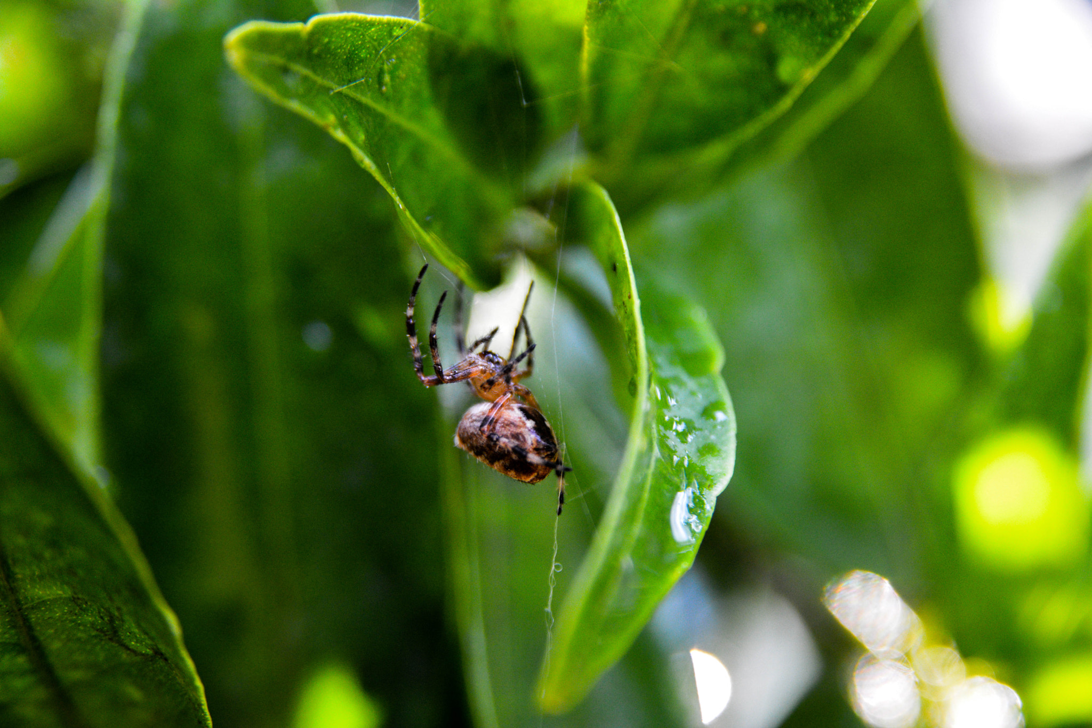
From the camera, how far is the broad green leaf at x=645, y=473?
approx. 6.9 cm

